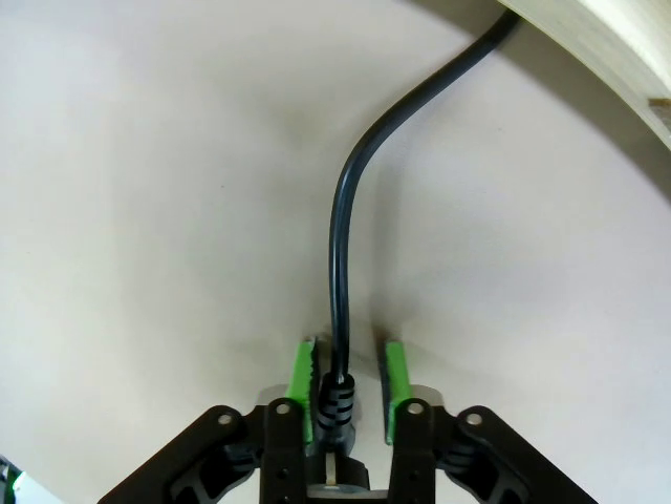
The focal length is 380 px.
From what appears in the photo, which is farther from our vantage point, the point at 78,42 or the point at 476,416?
the point at 78,42

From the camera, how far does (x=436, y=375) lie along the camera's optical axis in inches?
6.29

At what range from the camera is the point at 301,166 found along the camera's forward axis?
13.6cm

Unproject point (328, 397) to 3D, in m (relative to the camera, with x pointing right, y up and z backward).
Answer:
(-0.003, -0.051, -0.137)

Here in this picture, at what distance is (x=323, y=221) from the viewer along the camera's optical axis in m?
0.141

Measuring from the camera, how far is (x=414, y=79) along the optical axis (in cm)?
12.5

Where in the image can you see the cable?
[340,243]

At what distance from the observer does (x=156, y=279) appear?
151 mm

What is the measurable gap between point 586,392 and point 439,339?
9.7 cm

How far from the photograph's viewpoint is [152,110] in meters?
0.130

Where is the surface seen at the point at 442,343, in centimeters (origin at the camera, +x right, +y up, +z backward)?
(4.5, -3.5, -15.5)

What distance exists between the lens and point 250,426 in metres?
0.097

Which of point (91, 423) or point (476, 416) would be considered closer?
point (476, 416)

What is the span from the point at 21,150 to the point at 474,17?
0.210 meters

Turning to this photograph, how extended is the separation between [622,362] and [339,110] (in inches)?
7.44

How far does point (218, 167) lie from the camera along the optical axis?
5.37 inches

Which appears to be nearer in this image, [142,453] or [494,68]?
[494,68]
